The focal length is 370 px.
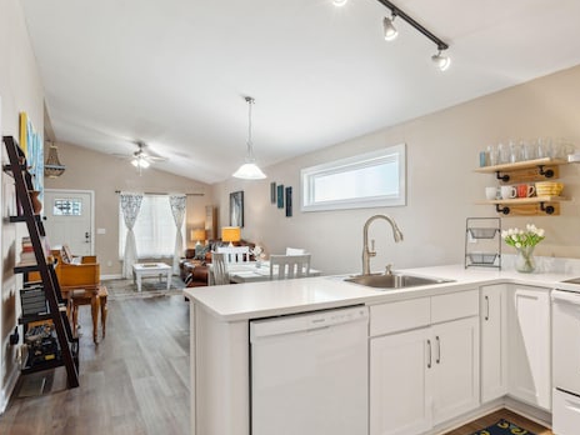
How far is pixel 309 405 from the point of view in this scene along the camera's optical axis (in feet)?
5.33

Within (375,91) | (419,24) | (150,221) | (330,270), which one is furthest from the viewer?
(150,221)

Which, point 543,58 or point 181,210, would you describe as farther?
point 181,210

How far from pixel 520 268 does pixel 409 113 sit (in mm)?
1808

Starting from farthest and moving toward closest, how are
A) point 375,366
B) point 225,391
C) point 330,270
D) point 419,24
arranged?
point 330,270
point 419,24
point 375,366
point 225,391

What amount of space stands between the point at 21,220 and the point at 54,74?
285 centimetres

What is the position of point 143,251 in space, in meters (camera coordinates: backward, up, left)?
(-9.11, -0.82, 3.46)

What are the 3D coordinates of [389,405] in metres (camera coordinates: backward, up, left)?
(-1.87, -0.97, -0.52)

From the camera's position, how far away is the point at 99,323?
4.83m

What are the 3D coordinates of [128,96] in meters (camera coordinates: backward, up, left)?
(-5.04, 1.57, 2.09)

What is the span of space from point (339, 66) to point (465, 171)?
56.5 inches

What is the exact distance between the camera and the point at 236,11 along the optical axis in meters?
2.74

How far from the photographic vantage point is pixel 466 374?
2.17m

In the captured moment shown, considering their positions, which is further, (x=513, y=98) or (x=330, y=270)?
(x=330, y=270)

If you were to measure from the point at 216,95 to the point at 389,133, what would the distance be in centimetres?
199

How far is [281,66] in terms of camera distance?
3.36m

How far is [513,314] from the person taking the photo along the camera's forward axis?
2.30 m

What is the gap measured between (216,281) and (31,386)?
68.3 inches

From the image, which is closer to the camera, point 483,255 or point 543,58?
point 543,58

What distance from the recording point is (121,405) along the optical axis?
8.61ft

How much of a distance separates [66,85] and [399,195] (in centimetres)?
458

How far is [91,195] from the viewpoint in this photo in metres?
8.79

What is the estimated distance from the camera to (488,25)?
7.44ft
